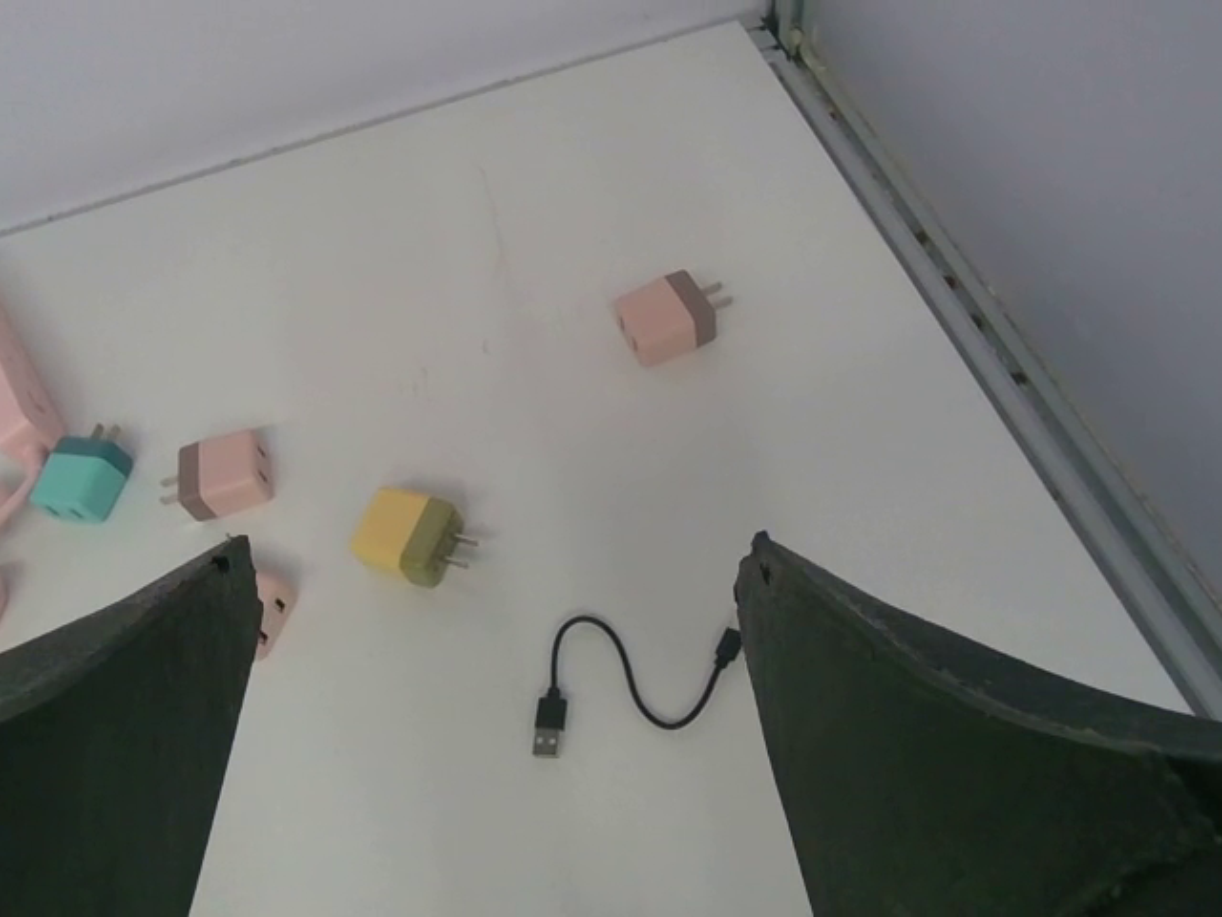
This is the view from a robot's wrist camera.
Operator: Pulling the yellow plug seen at (407, 535) toward the side edge of the photo it's farthest from: left or right?
Robot: Right.
Operator: If a scanner read the photo column by column starting from the right, which would it reach first: the mint-green USB plug seen at (81, 478) or the yellow plug seen at (407, 535)?
Robot: The yellow plug.
